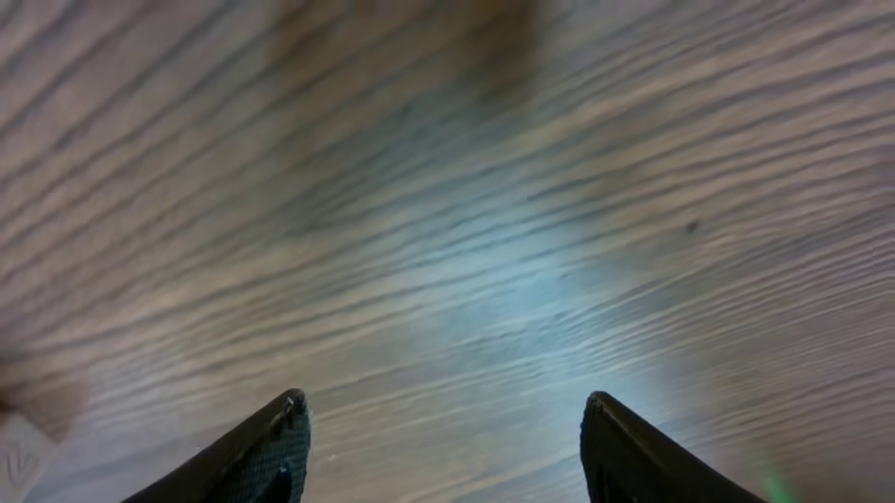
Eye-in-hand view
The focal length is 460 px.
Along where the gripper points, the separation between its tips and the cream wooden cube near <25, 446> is 0.078 metres.
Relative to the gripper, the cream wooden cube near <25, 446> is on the left.
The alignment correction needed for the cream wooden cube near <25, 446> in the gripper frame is 0.193 metres to the left and 0.098 metres down.
